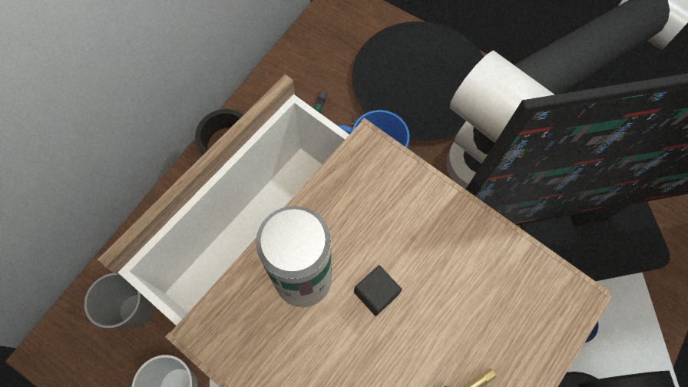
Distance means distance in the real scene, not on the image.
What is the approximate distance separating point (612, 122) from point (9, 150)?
2.247 ft

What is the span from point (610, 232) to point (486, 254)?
0.446 m

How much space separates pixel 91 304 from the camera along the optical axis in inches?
27.91

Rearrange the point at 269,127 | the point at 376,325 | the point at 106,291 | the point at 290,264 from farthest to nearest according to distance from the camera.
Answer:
the point at 106,291, the point at 269,127, the point at 376,325, the point at 290,264

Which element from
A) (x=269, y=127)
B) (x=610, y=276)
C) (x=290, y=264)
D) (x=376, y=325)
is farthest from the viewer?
(x=610, y=276)

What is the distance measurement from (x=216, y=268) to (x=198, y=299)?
0.042 meters

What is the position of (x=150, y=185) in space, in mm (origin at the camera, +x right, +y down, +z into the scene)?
(-371, -16, 992)

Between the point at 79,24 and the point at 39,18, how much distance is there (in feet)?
0.190

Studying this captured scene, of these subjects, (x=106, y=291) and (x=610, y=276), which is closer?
(x=106, y=291)

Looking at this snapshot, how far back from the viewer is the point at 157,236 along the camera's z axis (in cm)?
53.6

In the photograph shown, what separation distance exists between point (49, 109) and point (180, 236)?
0.278 meters

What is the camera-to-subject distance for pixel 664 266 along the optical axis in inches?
32.13

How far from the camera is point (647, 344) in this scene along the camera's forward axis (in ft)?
2.560

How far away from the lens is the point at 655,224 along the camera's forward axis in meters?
0.840

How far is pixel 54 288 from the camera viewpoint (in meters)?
0.895

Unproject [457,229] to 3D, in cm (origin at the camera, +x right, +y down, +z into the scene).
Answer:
(11.1, 3.5, 50.7)

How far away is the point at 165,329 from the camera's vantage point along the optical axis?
77.7 cm

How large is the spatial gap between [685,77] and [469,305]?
0.255m

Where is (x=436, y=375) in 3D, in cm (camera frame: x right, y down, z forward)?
(8.2, 16.1, 45.7)

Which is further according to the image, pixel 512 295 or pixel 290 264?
pixel 512 295

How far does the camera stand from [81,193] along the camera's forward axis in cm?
82.2

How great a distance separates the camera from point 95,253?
949 millimetres
